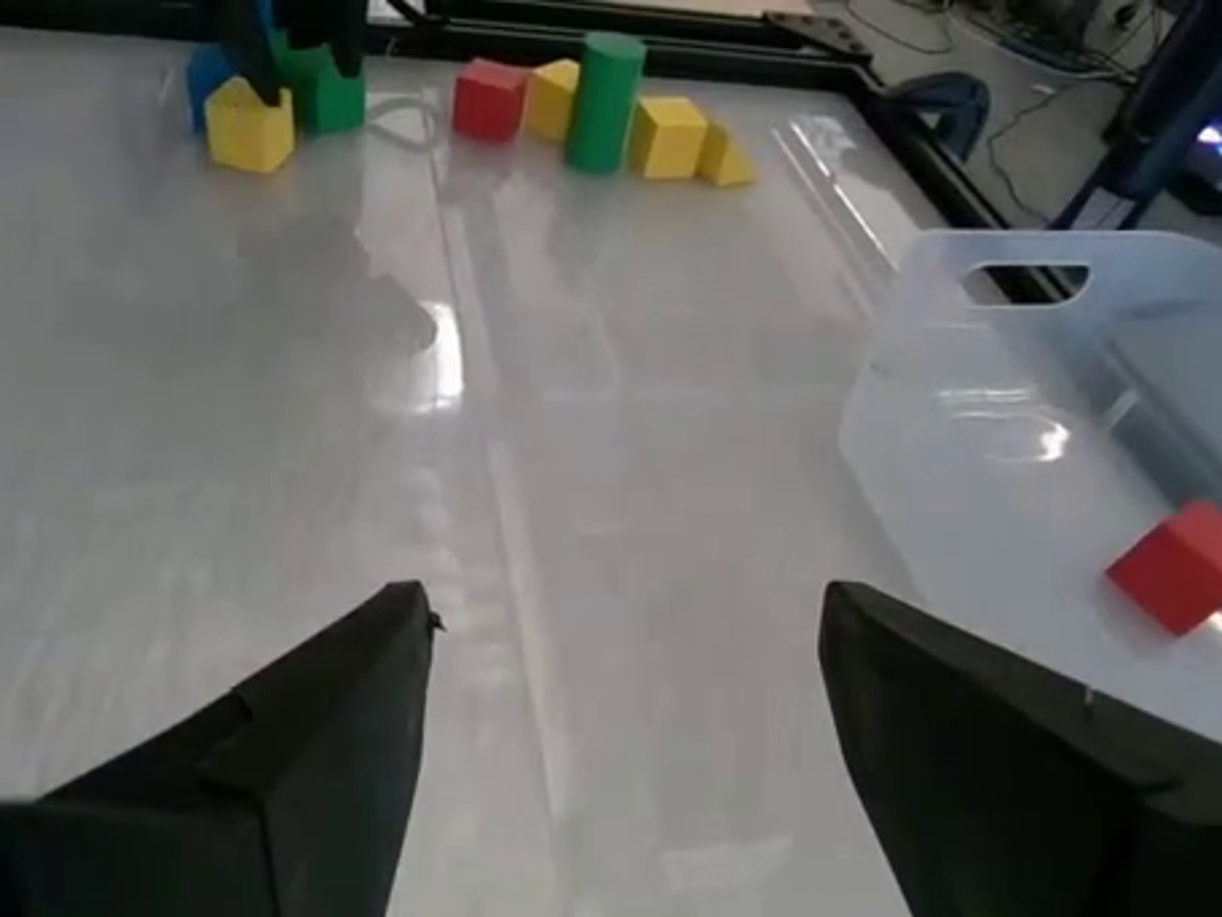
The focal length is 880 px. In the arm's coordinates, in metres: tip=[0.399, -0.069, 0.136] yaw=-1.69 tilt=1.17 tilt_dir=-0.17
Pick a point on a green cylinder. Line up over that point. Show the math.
Green cylinder: at (609, 71)
Spot straight below the gripper: below the picture
Error right in the picture ≈ 0.032 m
Error up in the picture ≈ 0.385 m
Picture right, in the arm's axes = (cos(yaw), sin(yaw)) = (cos(-1.69), sin(-1.69)) = (-0.119, -0.993)
Picture up, in the arm's axes = (-sin(yaw), cos(yaw)) = (0.993, -0.119)
Move = error right × picture right + error up × picture up = 0.032 × (-0.119, -0.993) + 0.385 × (0.993, -0.119) = (0.378, -0.078) m
New position = tip + move = (0.399, -0.069) + (0.378, -0.078) = (0.777, -0.147) m
Length of the move = √(0.378² + (-0.078)²) = 0.386 m
Lined up to begin with (within 0.02 m)? 0.386 ≥ 0.02, so no
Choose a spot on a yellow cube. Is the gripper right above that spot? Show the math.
Yellow cube: at (253, 135)
Spot straight below the gripper: below the picture
Error right in the picture ≈ -0.132 m
Error up in the picture ≈ 0.341 m
Picture right, in the arm's axes = (cos(yaw), sin(yaw)) = (cos(-1.69), sin(-1.69)) = (-0.119, -0.993)
Picture up, in the arm's axes = (-sin(yaw), cos(yaw)) = (0.993, -0.119)
Move = error right × picture right + error up × picture up = -0.132 × (-0.119, -0.993) + 0.341 × (0.993, -0.119) = (0.354, 0.090) m
New position = tip + move = (0.399, -0.069) + (0.354, 0.090) = (0.753, 0.021) m
Length of the move = √(0.354² + 0.090²) = 0.365 m
Lined up (within 0.02 m)? 0.365 ≥ 0.02, so no
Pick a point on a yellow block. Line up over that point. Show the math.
Yellow block: at (671, 124)
Spot straight below the gripper: below the picture
Error right in the picture ≈ 0.071 m
Error up in the picture ≈ 0.393 m
Picture right, in the arm's axes = (cos(yaw), sin(yaw)) = (cos(-1.69), sin(-1.69)) = (-0.119, -0.993)
Picture up, in the arm's axes = (-sin(yaw), cos(yaw)) = (0.993, -0.119)
Move = error right × picture right + error up × picture up = 0.071 × (-0.119, -0.993) + 0.393 × (0.993, -0.119) = (0.382, -0.117) m
New position = tip + move = (0.399, -0.069) + (0.382, -0.117) = (0.781, -0.186) m
Length of the move = √(0.382² + (-0.117)²) = 0.400 m
Lined up to begin with (within 0.02 m)? 0.400 ≥ 0.02, so no
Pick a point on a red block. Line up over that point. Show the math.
Red block: at (1199, 561)
Spot straight below the gripper: below the picture
Error right in the picture ≈ 0.221 m
Error up in the picture ≈ 0.121 m
Picture right, in the arm's axes = (cos(yaw), sin(yaw)) = (cos(-1.69), sin(-1.69)) = (-0.119, -0.993)
Picture up, in the arm's axes = (-sin(yaw), cos(yaw)) = (0.993, -0.119)
Move = error right × picture right + error up × picture up = 0.221 × (-0.119, -0.993) + 0.121 × (0.993, -0.119) = (0.094, -0.234) m
New position = tip + move = (0.399, -0.069) + (0.094, -0.234) = (0.493, -0.303) m
Length of the move = √(0.094² + (-0.234)²) = 0.252 m
Lined up to begin with (within 0.02 m)? 0.252 ≥ 0.02, so no
